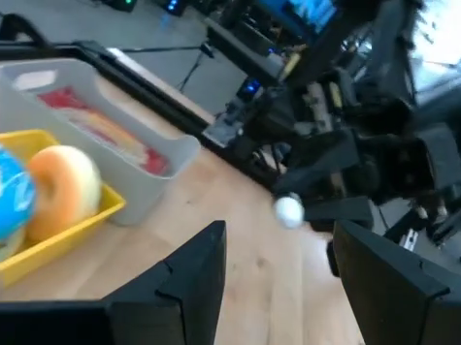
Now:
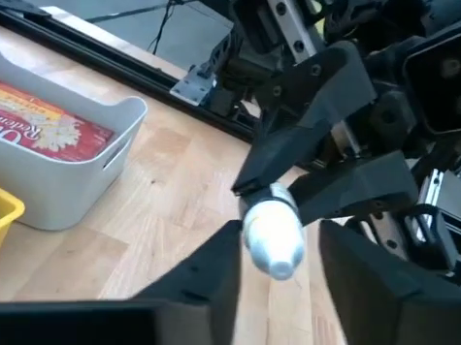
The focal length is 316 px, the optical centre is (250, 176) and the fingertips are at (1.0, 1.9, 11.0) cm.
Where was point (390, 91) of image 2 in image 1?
[369, 161]
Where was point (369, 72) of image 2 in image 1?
[358, 148]
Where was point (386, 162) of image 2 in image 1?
[358, 200]
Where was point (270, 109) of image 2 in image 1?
[297, 156]
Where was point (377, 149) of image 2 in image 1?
[355, 193]
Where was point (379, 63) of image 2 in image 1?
[366, 144]
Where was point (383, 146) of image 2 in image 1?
[360, 192]
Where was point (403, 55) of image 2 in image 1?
[381, 144]
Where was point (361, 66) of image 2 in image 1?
[354, 144]
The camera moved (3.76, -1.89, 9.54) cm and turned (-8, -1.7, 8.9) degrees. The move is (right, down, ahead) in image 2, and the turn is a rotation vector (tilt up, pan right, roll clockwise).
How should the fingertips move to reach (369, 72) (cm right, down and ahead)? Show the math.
Match in image 1: (358, 148)
Lens distortion: small, but the point shifts too little to triangulate reliably
Depth by eye ≈ 15.2 cm
Right of the camera = (x − centre x) × depth ÷ focal length = (369 − 250) × 15.2 ÷ 316 = 5.7 cm
Down from the camera = (y − centre y) × depth ÷ focal length = (72 − 176) × 15.2 ÷ 316 = -5.0 cm
From the fingertips = (right, down, depth) − fingertips = (5.7, -5.0, 15.2) − (1.0, 1.9, 11.0) = (4.7, -6.9, 4.2) cm
Would the fingertips close on that exact spot? no
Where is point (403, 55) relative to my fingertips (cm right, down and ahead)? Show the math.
Match in image 1: (381, 144)
Lens distortion: small, but the point shifts too little to triangulate reliably
Depth by eye ≈ 14.5 cm
Right of the camera = (x − centre x) × depth ÷ focal length = (403 − 250) × 14.5 ÷ 316 = 7.0 cm
Down from the camera = (y − centre y) × depth ÷ focal length = (55 − 176) × 14.5 ÷ 316 = -5.6 cm
From the fingertips = (right, down, depth) − fingertips = (7.0, -5.6, 14.5) − (1.0, 1.9, 11.0) = (6.0, -7.5, 3.5) cm
Would the fingertips close on that exact spot? no
